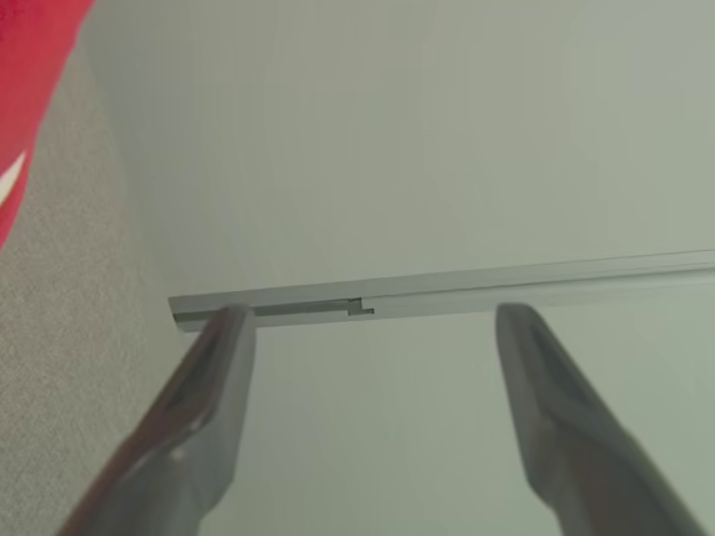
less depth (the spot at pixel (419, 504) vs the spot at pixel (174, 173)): The spot at pixel (174, 173).
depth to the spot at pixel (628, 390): 86 cm.
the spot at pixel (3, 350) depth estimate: 24 cm.
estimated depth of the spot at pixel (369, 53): 63 cm.
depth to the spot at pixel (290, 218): 73 cm.
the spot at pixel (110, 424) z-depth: 32 cm.
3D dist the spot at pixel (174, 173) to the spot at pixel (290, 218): 14 cm.
